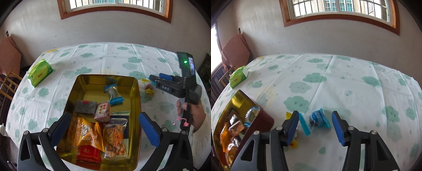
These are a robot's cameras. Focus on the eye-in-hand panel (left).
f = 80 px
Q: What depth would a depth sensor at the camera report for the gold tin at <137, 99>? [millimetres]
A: 200
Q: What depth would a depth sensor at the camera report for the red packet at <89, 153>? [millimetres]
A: 141
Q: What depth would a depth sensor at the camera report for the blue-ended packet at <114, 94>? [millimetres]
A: 221
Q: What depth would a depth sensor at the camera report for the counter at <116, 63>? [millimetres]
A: 327
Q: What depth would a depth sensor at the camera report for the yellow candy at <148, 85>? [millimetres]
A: 229
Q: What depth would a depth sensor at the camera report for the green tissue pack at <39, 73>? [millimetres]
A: 276
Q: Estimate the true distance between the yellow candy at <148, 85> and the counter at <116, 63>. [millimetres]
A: 165
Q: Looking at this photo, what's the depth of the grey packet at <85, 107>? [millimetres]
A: 197
